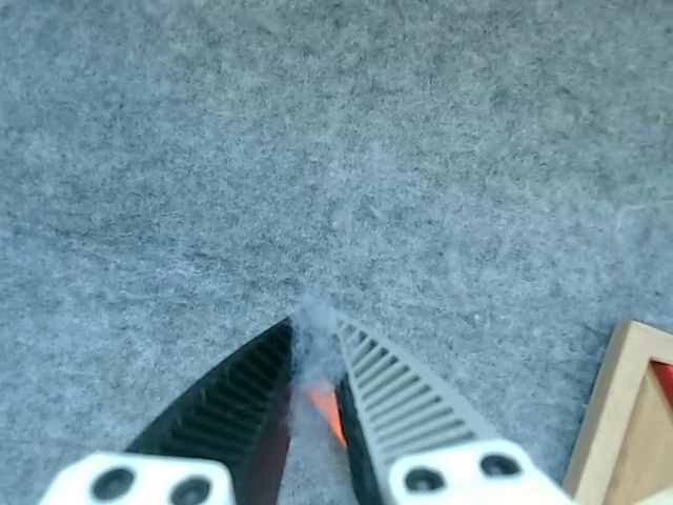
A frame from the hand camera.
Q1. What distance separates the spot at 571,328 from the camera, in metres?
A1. 0.163 m

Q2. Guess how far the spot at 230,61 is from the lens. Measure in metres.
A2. 0.171 m

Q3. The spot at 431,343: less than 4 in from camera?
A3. No

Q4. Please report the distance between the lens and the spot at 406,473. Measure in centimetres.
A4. 6.9 cm

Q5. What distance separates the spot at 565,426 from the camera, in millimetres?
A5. 160 mm

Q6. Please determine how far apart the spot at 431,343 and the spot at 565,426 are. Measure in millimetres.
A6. 52 mm

